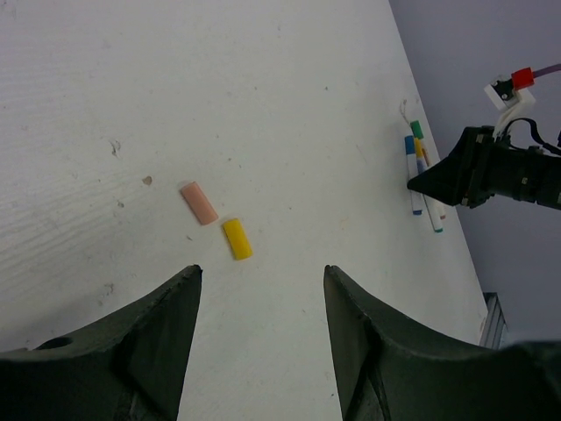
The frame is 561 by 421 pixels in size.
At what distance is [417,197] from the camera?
0.519 meters

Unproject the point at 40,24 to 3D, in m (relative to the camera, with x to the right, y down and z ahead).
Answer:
(-0.138, -0.106, 0.190)

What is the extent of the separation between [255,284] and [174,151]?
118mm

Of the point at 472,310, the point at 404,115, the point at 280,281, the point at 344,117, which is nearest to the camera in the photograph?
the point at 280,281

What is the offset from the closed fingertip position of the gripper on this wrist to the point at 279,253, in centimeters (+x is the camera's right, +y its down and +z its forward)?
(0.2, 1.1, 14.7)

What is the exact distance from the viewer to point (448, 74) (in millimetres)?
599

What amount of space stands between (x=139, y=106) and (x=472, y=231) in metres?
0.669

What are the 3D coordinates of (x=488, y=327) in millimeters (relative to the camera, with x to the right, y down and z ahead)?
(402, 227, 672)

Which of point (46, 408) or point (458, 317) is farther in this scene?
point (458, 317)

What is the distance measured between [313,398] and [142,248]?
199 mm

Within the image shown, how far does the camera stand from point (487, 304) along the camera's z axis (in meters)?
0.705

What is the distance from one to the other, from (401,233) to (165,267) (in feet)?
1.120

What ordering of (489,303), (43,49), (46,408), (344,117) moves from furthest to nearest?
(489,303)
(344,117)
(43,49)
(46,408)

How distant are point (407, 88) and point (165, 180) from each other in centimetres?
47.2

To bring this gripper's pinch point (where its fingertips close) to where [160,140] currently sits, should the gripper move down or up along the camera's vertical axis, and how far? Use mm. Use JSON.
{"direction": "up", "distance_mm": 74}

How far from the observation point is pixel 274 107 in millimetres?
321

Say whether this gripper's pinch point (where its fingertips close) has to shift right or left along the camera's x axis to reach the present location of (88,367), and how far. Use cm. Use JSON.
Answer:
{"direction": "left", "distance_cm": 2.5}

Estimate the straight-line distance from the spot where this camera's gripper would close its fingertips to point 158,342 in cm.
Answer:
6.4

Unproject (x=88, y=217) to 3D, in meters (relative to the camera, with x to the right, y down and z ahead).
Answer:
(-0.112, 0.002, 0.192)

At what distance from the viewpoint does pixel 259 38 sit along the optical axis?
320 mm

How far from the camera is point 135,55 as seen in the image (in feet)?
0.747

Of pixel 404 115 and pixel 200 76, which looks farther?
pixel 404 115

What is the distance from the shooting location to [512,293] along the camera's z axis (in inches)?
27.26

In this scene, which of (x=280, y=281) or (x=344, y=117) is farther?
(x=344, y=117)

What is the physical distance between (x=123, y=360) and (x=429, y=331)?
0.068m

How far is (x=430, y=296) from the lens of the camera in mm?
501

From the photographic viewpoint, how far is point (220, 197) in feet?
0.853
